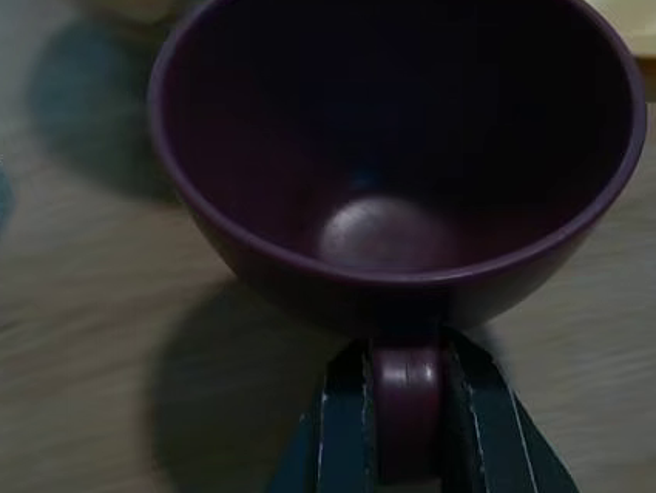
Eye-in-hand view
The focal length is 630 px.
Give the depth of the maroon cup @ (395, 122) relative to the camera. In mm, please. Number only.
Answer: 165
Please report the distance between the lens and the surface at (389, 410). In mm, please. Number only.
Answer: 91
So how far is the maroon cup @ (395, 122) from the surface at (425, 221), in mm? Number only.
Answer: 27
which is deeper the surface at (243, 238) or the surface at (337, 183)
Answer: surface at (337, 183)
